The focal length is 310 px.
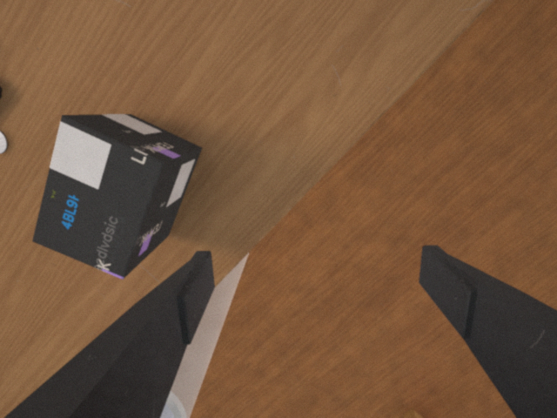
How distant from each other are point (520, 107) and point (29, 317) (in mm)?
1175

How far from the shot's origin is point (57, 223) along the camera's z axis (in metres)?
0.18

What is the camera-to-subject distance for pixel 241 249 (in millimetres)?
255

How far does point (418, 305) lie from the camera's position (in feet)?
3.63

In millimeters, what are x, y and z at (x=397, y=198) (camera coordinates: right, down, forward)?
(384, -35, 996)

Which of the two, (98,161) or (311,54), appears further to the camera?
(311,54)

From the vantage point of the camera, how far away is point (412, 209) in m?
1.00

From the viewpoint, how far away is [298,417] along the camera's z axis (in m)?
1.30

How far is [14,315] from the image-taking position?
290mm

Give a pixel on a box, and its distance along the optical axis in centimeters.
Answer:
[112, 190], 17.3 centimeters

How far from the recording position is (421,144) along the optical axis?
3.089ft

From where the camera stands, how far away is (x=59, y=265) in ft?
0.89

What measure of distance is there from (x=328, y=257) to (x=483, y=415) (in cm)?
94.3

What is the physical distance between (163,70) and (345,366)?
4.128 feet

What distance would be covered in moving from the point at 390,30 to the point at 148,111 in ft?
0.57

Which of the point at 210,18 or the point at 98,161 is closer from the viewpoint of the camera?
the point at 98,161

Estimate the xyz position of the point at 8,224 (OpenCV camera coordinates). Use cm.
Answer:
(-22.0, 1.2, 26.2)
